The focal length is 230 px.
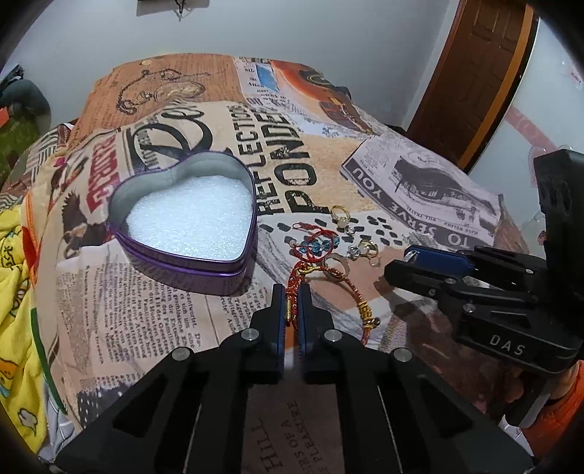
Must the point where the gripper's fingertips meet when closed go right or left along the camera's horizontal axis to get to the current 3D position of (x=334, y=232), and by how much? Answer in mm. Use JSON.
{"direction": "right", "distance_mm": 35}

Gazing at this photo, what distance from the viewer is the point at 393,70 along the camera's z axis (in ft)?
4.446

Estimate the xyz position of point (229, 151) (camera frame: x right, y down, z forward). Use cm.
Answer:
(-6.2, -8.2, 20.3)

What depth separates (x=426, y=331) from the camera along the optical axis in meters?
0.135

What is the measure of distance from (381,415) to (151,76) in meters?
0.701

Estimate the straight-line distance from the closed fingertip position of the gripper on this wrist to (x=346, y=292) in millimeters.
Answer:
43

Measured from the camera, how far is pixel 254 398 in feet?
0.291

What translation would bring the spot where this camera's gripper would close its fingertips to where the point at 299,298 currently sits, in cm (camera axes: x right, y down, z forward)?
(0.4, -0.4, -2.3)

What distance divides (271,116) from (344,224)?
0.549ft

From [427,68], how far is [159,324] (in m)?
2.417

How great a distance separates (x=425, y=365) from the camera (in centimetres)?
5.6

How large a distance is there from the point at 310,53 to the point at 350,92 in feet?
1.594

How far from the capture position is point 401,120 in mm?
1863

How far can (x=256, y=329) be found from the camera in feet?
0.279

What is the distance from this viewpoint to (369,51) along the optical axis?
117.9 cm

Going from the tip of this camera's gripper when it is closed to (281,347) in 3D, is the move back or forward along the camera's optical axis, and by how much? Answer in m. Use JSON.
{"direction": "back", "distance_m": 0.055}

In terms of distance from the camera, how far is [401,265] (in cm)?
13.5

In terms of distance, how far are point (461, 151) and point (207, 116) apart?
1.948 meters

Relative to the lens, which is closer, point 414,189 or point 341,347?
point 341,347

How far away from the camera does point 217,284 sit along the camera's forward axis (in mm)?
114

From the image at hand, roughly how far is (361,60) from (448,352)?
5.972ft

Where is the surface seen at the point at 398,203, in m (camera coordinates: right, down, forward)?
(0.125, -0.038, 0.245)

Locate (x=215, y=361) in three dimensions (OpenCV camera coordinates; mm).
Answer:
(-26, 43, 64)

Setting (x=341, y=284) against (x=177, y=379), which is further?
(x=341, y=284)

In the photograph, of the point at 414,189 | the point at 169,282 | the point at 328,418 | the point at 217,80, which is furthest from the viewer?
the point at 217,80

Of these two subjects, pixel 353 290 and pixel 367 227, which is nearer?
pixel 353 290

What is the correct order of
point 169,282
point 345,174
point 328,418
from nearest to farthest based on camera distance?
point 328,418 → point 169,282 → point 345,174
